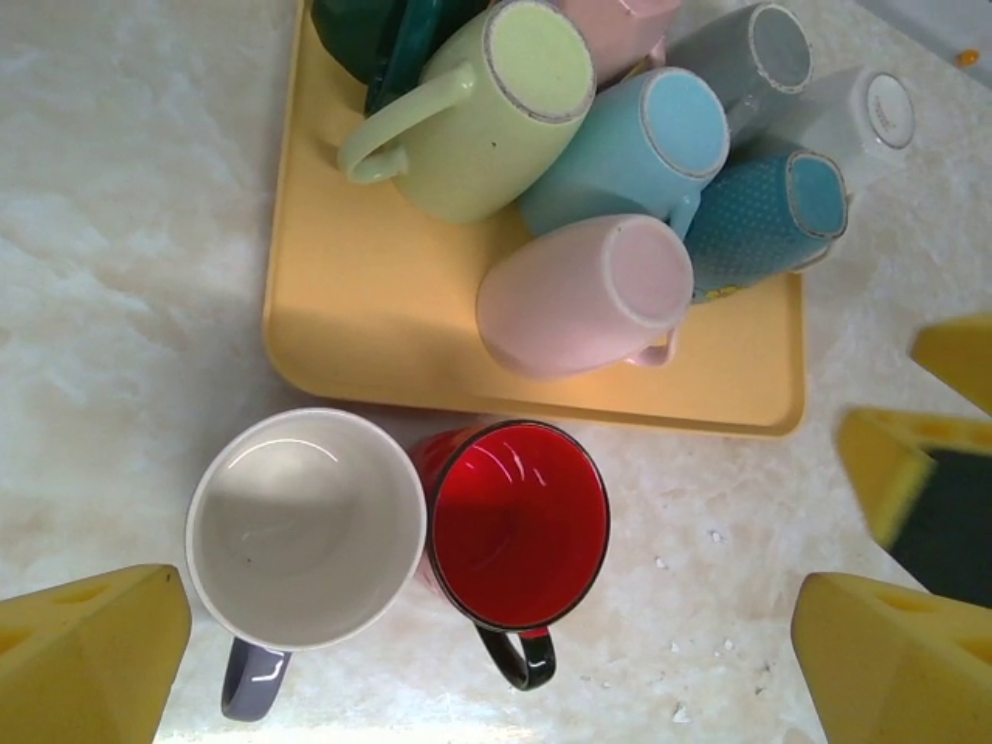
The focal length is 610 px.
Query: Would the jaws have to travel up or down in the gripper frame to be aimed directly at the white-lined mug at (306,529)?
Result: down
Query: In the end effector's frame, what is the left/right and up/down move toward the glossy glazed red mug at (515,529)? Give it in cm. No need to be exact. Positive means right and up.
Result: (1, -15)
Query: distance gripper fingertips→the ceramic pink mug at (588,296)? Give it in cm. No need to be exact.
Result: 20
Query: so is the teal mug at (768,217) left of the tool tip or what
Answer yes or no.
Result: no
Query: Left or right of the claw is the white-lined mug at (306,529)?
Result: left
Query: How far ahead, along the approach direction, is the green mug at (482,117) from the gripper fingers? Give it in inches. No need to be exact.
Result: 9
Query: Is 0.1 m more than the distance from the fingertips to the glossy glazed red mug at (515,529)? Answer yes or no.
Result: no
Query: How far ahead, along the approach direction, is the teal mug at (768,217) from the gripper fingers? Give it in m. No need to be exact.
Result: 0.27
